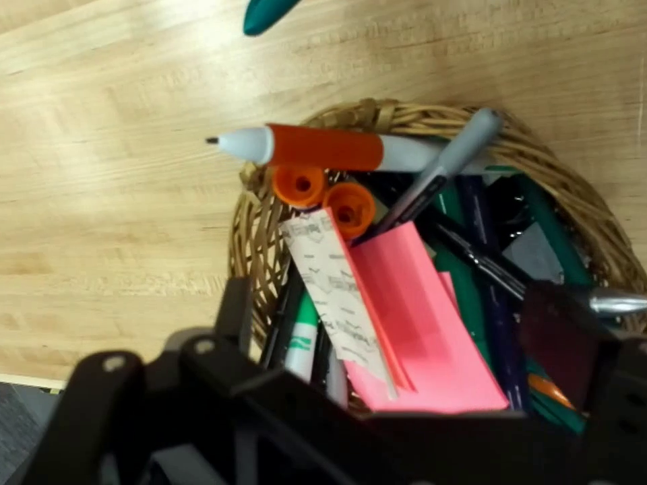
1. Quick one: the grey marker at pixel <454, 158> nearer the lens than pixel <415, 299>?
yes
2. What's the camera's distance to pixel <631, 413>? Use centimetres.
9.0
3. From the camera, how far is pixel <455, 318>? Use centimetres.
18.7
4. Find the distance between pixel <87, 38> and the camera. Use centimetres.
33.0
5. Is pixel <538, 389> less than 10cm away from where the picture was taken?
no
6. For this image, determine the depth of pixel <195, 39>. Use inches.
12.1
